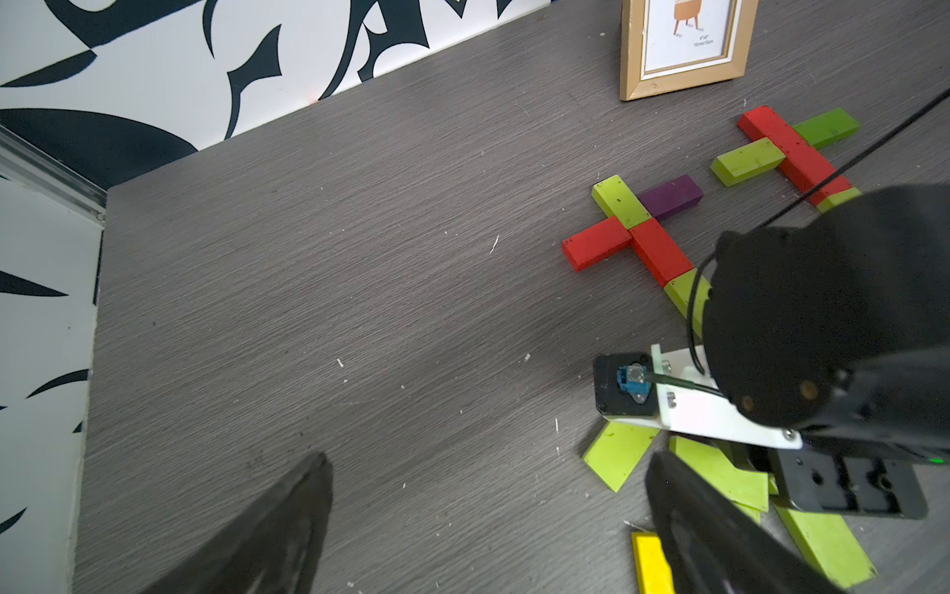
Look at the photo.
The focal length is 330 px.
The three-part move needed to put the fingertips on the purple block at (x=678, y=194) is 193 mm right, 14 mm up and 271 mm forward.
Ignoring sideways offset, the lime green block at (x=618, y=203) is ahead of the fingertips along the gripper's axis by 271 mm.
Along its own axes, the gripper should go toward the lime green block at (x=618, y=203) by 135 mm right and 6 mm up.
The red arm block at (x=806, y=168) sits 425 mm from the gripper's fingertips.
